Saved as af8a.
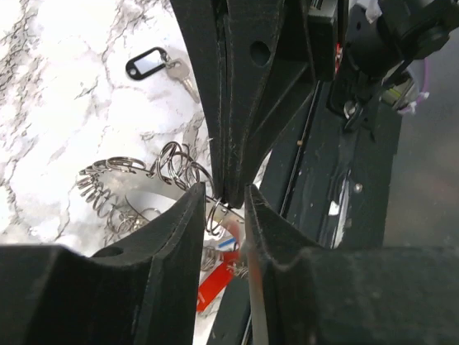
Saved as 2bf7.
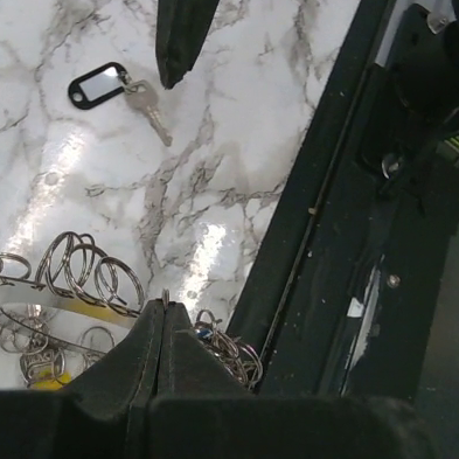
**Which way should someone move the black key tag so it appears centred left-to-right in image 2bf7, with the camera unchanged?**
Right

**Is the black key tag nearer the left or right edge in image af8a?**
Left

